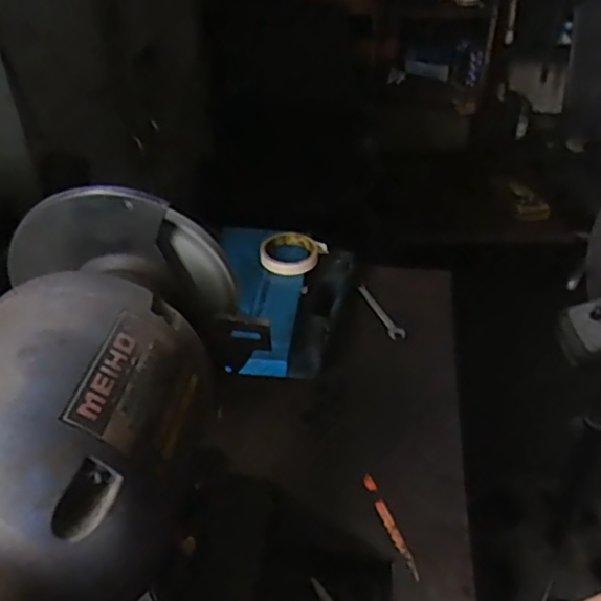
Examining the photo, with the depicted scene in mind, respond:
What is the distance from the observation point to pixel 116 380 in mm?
296

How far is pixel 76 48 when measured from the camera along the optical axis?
1.310m

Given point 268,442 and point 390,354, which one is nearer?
point 268,442

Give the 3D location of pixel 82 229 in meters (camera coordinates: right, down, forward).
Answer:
(-0.139, -0.045, 0.398)

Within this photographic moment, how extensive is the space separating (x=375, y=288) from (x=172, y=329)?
30.79 inches

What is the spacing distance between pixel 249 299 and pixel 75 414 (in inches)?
26.83

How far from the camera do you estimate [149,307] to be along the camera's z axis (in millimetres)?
338

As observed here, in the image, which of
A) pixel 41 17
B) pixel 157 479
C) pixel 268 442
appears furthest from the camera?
pixel 41 17

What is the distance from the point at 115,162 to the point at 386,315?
79.8 cm

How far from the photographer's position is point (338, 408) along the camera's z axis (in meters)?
0.894

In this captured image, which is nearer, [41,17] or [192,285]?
[192,285]

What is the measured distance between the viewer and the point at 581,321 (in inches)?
40.54

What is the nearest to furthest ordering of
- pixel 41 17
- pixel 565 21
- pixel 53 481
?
pixel 53 481 → pixel 41 17 → pixel 565 21

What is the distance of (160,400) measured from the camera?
12.21 inches

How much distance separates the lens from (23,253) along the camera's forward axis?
0.418m

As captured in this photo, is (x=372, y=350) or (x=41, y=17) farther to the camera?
(x=41, y=17)

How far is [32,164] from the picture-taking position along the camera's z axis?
1.146 meters

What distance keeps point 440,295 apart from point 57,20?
90.0 centimetres

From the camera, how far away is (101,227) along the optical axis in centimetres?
39.4

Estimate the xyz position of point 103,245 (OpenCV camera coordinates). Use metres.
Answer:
(-0.128, -0.035, 0.404)

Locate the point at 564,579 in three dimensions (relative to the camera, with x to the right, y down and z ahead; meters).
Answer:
(0.623, 0.659, 1.489)

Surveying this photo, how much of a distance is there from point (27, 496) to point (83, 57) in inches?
50.92

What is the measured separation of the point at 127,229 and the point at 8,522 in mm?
197
